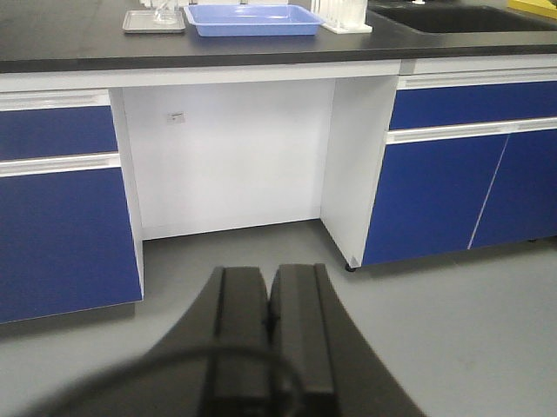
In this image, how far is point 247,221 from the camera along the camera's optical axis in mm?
1572

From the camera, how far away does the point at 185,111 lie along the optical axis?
129.0cm

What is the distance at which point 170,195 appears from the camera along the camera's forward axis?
142.8cm

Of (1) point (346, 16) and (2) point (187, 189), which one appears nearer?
(1) point (346, 16)

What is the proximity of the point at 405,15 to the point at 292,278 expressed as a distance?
1.561 meters

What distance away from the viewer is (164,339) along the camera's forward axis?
0.275 feet

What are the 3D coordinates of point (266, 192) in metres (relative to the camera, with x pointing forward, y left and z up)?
(1.525, 0.009, -0.007)

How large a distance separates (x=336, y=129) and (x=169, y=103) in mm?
532

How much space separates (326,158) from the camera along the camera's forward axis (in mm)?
1501

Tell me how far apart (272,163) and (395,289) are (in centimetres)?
57.3

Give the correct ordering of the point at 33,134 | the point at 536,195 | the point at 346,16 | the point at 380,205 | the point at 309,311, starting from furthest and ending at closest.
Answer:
the point at 536,195 > the point at 380,205 > the point at 346,16 > the point at 33,134 > the point at 309,311

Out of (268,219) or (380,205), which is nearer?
(380,205)

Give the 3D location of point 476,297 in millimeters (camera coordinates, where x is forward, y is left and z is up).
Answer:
(1349, -646, -335)

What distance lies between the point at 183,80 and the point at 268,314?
2.777 feet

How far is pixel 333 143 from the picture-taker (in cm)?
142.5

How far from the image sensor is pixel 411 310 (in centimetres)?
129.3

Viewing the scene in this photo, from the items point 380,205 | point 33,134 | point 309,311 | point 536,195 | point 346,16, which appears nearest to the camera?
point 309,311

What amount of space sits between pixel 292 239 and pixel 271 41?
0.788 metres

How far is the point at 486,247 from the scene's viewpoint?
1.557 meters

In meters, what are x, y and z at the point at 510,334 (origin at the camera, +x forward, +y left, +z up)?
(1.232, -0.687, -0.410)

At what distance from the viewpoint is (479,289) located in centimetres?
138.0

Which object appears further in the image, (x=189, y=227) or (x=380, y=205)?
(x=189, y=227)

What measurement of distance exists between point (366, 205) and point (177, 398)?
48.13 inches
